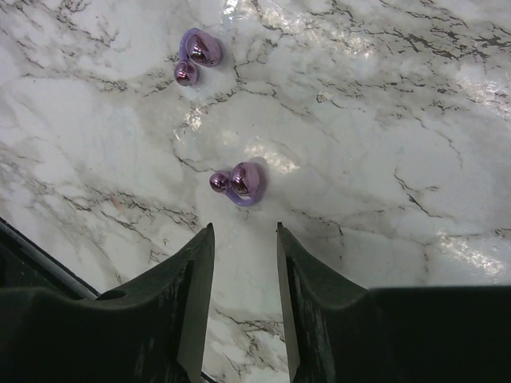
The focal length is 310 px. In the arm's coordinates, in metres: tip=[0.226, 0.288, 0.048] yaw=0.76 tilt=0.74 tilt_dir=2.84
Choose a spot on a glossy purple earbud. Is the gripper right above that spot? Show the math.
Glossy purple earbud: pixel (200, 48)
Going straight down, the gripper lands at: (270, 214)
Error right in the image ≈ -0.031 m
Error up in the image ≈ 0.087 m
Image right, in the arm's axes = (cos(yaw), sin(yaw)) = (cos(0.76), sin(0.76)) = (0.725, 0.689)
Image up, in the arm's axes = (-sin(yaw), cos(yaw)) = (-0.689, 0.725)
Move = error right × image right + error up × image up = -0.031 × (0.725, 0.689) + 0.087 × (-0.689, 0.725) = (-0.082, 0.042) m
New position = tip + move = (0.226, 0.288) + (-0.082, 0.042) = (0.144, 0.330) m
Length of the move = √((-0.082)² + 0.042²) = 0.092 m
Lined up (within 0.02 m)? 0.092 ≥ 0.02, so no
